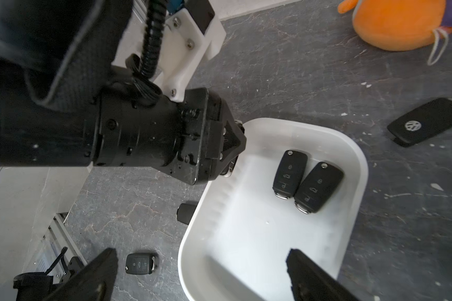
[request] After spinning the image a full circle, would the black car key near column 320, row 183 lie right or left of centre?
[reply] right
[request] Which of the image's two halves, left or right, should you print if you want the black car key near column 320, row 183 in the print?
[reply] right
